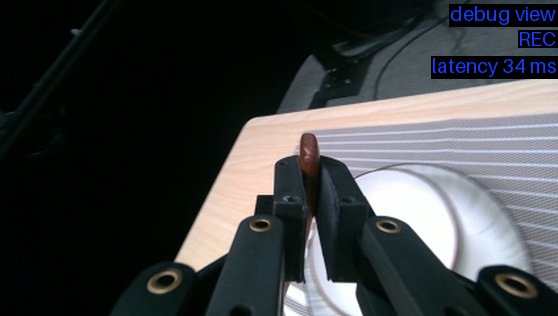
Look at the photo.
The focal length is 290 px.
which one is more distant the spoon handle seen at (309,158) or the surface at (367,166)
The surface at (367,166).
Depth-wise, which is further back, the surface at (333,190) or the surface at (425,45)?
The surface at (425,45).
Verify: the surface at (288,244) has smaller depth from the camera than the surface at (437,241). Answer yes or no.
Yes.
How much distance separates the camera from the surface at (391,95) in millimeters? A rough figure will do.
1241 millimetres.
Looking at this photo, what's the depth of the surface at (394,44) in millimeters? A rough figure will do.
1401 millimetres.
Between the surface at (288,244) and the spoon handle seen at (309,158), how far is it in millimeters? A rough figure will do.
30 millimetres.
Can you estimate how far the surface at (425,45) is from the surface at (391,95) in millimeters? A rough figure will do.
276 millimetres.
